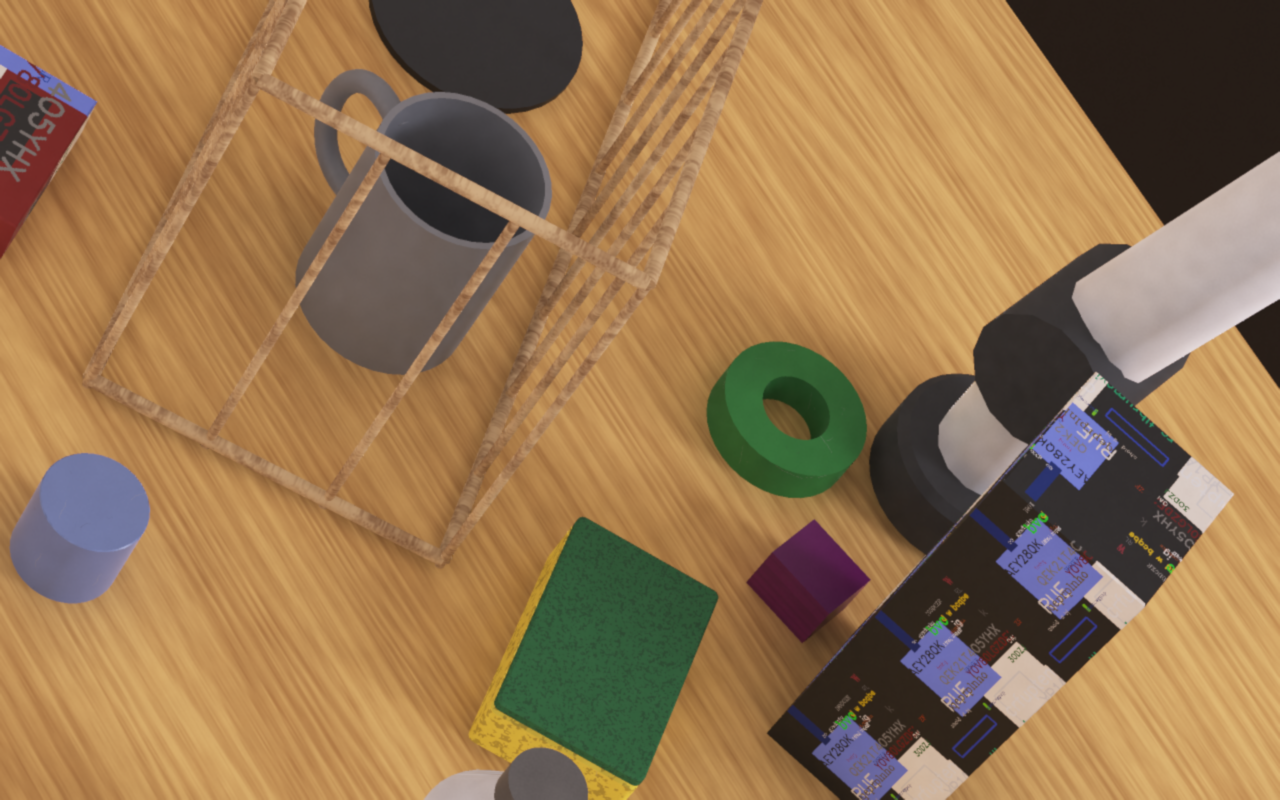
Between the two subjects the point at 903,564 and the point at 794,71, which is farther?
the point at 794,71

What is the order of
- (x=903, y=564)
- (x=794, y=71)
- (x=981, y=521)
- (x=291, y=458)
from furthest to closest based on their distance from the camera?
(x=794, y=71), (x=903, y=564), (x=291, y=458), (x=981, y=521)

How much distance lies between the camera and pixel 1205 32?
7.320 ft

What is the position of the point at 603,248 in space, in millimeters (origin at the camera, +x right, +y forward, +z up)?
(-16, 1716, 66)

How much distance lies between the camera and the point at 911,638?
5.022ft

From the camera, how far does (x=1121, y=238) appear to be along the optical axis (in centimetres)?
185.1

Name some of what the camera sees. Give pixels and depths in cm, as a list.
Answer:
- block (808, 580): 163.0 cm
- cylinder (79, 528): 147.8 cm

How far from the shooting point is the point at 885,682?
5.096ft

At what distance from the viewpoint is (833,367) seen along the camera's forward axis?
1708mm

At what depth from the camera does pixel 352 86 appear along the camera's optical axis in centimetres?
160.9

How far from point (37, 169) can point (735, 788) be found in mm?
376

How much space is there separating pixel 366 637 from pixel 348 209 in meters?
0.199

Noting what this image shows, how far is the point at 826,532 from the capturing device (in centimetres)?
164.8

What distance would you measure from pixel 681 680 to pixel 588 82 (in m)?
0.325

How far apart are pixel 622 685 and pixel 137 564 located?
0.643 ft

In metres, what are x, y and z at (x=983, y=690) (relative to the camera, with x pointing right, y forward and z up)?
(0.133, 1.524, -0.113)

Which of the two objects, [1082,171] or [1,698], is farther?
[1082,171]

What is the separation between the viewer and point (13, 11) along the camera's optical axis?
65.00 inches
